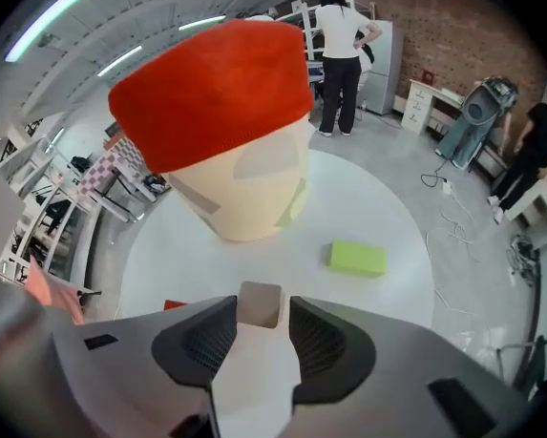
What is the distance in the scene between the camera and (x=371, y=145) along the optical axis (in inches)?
45.17

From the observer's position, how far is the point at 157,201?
1335mm

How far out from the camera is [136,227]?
1.230 meters

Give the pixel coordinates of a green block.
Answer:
(356, 257)

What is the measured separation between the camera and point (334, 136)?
1296mm

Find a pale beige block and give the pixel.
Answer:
[258, 300]

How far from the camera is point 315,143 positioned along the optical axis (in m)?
1.269

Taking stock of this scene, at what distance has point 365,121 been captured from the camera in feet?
4.523

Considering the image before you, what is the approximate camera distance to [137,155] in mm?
1166

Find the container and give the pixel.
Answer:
[250,192]
